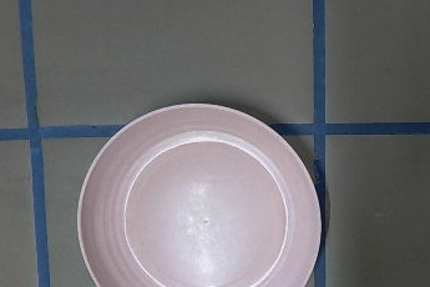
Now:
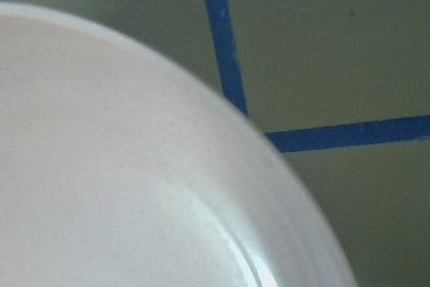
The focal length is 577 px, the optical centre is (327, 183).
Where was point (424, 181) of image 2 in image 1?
[427, 157]
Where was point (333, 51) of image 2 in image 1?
[391, 88]
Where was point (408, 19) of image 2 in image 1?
[429, 78]
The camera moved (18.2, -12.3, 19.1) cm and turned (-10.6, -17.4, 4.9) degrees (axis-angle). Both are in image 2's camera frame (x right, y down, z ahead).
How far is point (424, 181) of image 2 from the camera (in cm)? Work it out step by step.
Same point in image 1: (427, 157)
Lens distortion: small
Without the rotation = (427, 157) rotated by (10.6, 17.4, -4.9) degrees = (622, 20)
Shift in x = 622 − 424 = 198 px
Pixels from centre = 622 − 327 = 295 px
Depth = (focal length × move right − pixels from centre × move ahead) ÷ shift = (577 × 18.2 − 295 × 19.1) ÷ 198 = (10501.4 − 5634.5) ÷ 198 = 4866.9 ÷ 198 = 24.6 cm
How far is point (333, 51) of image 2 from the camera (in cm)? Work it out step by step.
Same point in image 1: (391, 88)
Lens distortion: small
Without the rotation = (391, 88) rotated by (10.6, 17.4, -4.9) degrees = (575, -55)
Shift in x = 575 − 333 = 242 px
Pixels from centre = 575 − 327 = 248 px
Depth = (focal length × move right − pixels from centre × move ahead) ÷ shift = (577 × 18.2 − 248 × 19.1) ÷ 242 = (10501.4 − 4736.8) ÷ 242 = 5764.6 ÷ 242 = 23.8 cm
